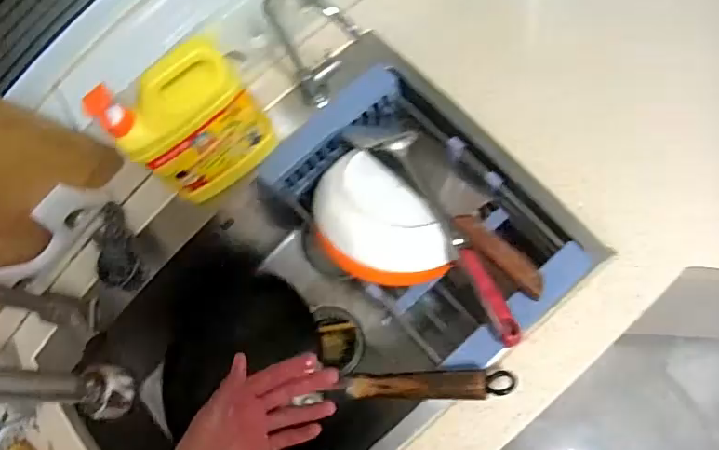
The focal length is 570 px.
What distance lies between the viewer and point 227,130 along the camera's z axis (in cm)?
63.5

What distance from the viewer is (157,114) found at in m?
0.568

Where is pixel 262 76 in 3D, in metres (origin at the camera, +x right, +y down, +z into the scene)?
(-0.136, -0.204, 0.763)

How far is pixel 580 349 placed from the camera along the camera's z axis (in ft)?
1.938

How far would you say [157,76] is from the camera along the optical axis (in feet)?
1.827

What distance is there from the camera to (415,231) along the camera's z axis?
0.643m

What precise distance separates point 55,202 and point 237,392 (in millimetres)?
324

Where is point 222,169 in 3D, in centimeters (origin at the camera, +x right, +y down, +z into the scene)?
(-16.8, -7.2, 69.2)

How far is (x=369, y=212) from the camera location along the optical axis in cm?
65.0

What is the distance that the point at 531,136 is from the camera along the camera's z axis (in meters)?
0.697

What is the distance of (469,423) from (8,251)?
1.938ft

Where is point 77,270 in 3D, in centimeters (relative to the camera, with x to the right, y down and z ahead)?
(-39.8, 4.6, 73.5)

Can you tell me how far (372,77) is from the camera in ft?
2.489

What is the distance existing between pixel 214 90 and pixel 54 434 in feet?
1.670

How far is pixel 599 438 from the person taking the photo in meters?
1.259
